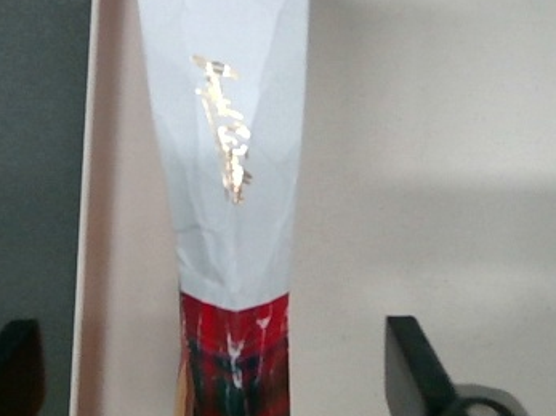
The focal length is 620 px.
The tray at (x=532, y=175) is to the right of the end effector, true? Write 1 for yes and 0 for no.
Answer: 1
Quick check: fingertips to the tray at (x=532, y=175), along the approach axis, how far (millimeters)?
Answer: 75
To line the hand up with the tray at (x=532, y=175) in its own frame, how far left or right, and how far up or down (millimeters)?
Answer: right by 118; up by 22
